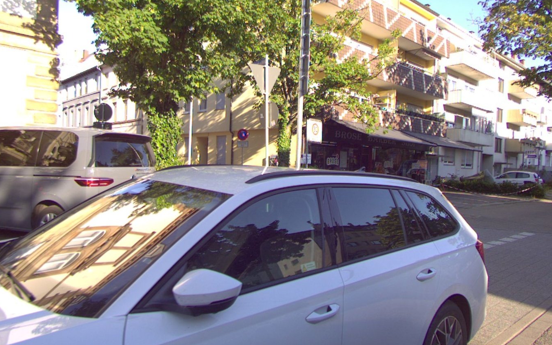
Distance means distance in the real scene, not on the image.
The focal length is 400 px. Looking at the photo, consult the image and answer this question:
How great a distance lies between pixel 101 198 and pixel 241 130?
61.3 ft

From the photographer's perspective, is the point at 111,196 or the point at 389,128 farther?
the point at 389,128

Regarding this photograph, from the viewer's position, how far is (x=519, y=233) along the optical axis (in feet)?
33.0

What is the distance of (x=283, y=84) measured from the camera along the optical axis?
720 inches

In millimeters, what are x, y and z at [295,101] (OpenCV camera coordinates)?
(826, -3001, 17869)

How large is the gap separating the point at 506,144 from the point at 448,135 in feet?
55.6

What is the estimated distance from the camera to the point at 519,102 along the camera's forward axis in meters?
43.5

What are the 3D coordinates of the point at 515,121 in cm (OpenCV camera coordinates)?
(2406, -497, 4288)

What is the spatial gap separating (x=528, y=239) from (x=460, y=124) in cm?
2308

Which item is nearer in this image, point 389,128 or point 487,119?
point 389,128

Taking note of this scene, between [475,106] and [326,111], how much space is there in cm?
1813

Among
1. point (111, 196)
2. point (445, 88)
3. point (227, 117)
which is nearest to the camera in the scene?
point (111, 196)

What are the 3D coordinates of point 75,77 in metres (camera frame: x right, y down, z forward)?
(-22.99, -10.53, 44.61)

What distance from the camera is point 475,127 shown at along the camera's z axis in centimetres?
3546

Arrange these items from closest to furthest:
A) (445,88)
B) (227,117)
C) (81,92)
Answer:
(227,117), (445,88), (81,92)

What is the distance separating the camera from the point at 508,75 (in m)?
40.8

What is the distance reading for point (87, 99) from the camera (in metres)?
41.3

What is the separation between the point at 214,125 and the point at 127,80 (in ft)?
47.5

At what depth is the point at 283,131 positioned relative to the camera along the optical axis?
17.2 meters

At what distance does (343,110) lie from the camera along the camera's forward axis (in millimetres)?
20042

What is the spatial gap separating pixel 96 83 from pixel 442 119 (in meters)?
32.7

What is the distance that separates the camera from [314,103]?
16183mm

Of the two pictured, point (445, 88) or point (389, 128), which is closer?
point (389, 128)
